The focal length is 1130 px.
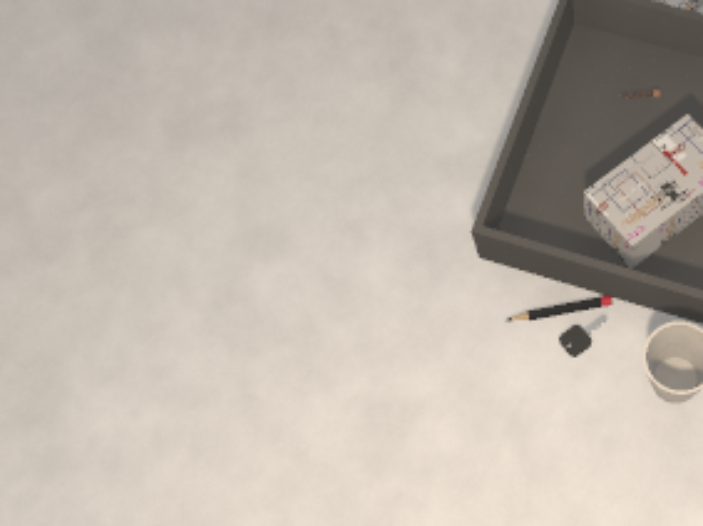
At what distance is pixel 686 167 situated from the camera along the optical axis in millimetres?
1060

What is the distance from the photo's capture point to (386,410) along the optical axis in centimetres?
111.9

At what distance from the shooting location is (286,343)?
1164 millimetres

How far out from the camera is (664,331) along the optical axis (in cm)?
100.9

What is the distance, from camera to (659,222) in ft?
3.44

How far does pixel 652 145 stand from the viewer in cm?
107.6

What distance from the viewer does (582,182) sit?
1152 millimetres

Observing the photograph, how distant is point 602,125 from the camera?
3.834 feet

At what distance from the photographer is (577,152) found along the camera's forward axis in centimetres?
116.4
